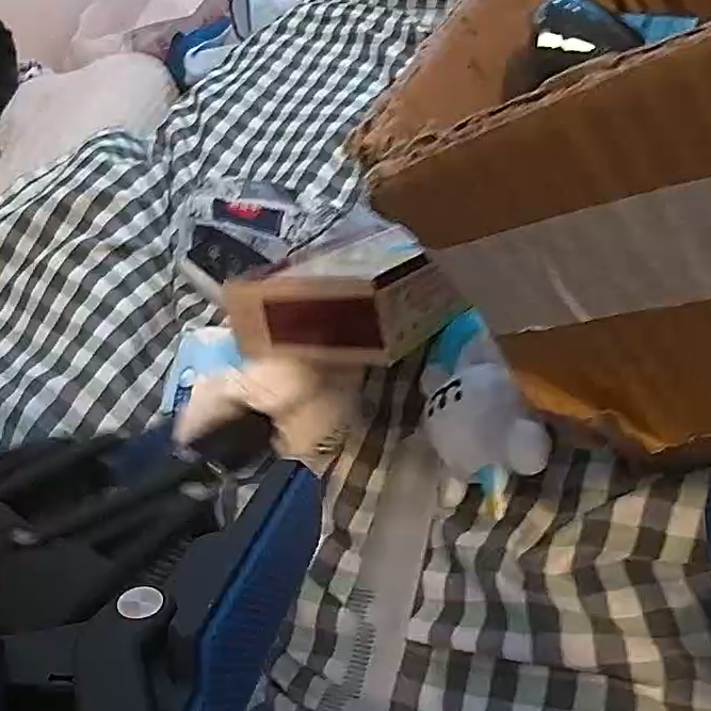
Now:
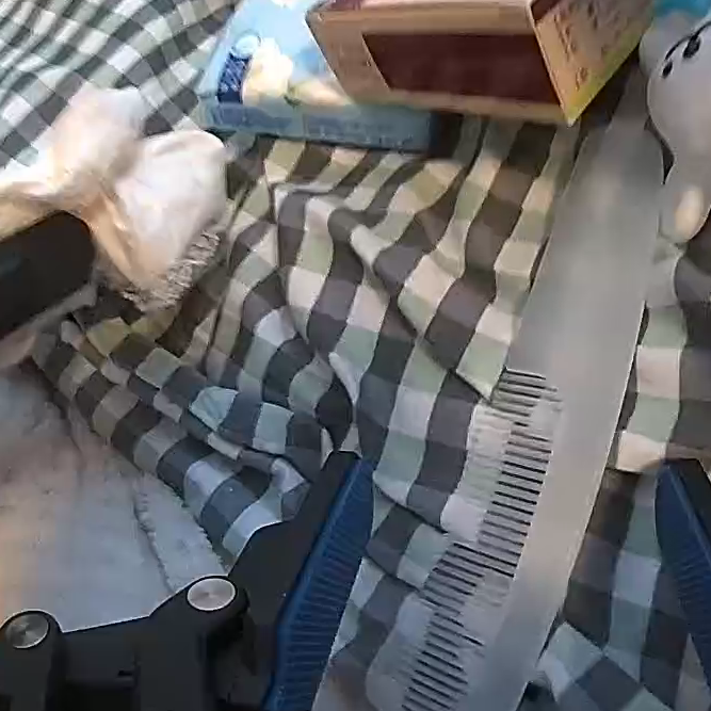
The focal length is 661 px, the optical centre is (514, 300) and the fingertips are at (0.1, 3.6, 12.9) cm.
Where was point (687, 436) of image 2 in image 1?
[446, 619]
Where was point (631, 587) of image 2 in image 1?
[428, 705]
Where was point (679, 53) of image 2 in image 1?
[436, 403]
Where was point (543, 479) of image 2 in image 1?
[373, 646]
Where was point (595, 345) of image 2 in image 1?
[400, 571]
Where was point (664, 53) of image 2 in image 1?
[430, 396]
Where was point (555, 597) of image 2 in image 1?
[383, 708]
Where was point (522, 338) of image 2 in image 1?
[363, 569]
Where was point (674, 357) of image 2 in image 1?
[443, 576]
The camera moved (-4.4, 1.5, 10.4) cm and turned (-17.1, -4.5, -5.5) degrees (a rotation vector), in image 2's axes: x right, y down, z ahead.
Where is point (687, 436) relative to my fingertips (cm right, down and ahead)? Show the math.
Match in image 1: (446, 619)
Lens distortion: too large to triangulate
Depth by eye: about 11.7 cm
Right of the camera: about 3.2 cm
Down from the camera: about 2.5 cm
Offset = (right, down, depth) - fingertips = (3.2, 2.5, 11.7) - (0.1, 3.6, 12.9) = (3.1, -1.1, -1.2) cm
Would closing now pinch that exact spot? maybe
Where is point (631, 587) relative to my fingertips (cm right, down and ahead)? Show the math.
Match in image 1: (428, 705)
Lens distortion: too large to triangulate
Depth by eye: about 11.4 cm
Right of the camera: about 2.2 cm
Down from the camera: about 5.4 cm
Offset = (right, down, depth) - fingertips = (2.2, 5.4, 11.4) - (0.1, 3.6, 12.9) = (2.1, 1.8, -1.5) cm
Would closing now pinch that exact spot? maybe
